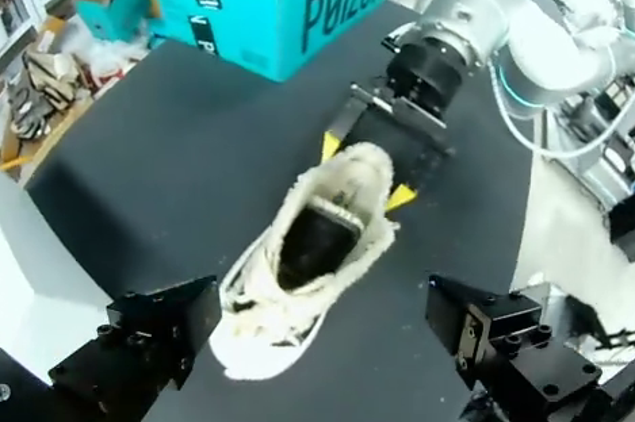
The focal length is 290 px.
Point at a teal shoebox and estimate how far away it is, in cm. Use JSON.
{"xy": [222, 4], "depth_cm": 31.6}
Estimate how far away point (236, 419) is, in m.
0.201
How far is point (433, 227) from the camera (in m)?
0.327
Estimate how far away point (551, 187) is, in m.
1.356
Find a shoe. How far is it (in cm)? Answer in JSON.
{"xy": [331, 231], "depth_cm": 22.9}
